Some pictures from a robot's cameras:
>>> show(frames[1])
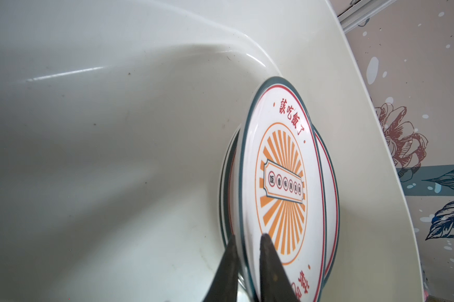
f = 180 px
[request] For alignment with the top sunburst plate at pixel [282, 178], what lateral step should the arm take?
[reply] My estimate is 1.3 inches right.
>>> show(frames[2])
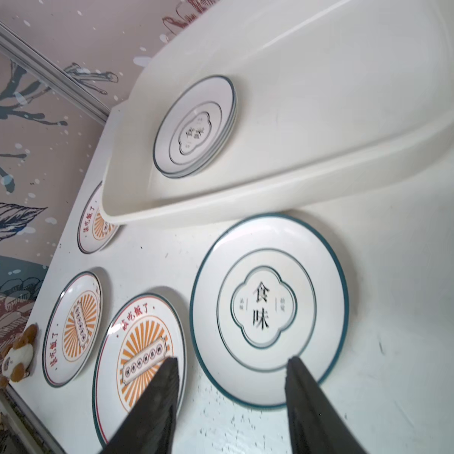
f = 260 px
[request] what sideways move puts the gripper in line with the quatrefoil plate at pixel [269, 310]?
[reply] My estimate is 1.7 inches right.
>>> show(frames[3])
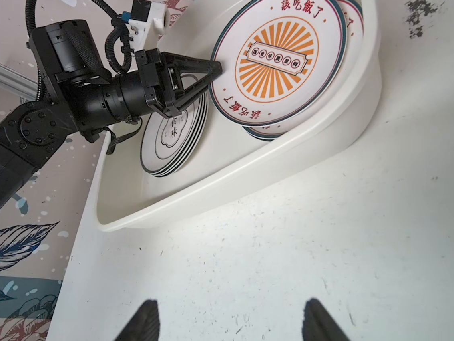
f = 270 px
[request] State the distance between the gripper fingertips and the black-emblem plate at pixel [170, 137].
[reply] Close to 16.2 inches.
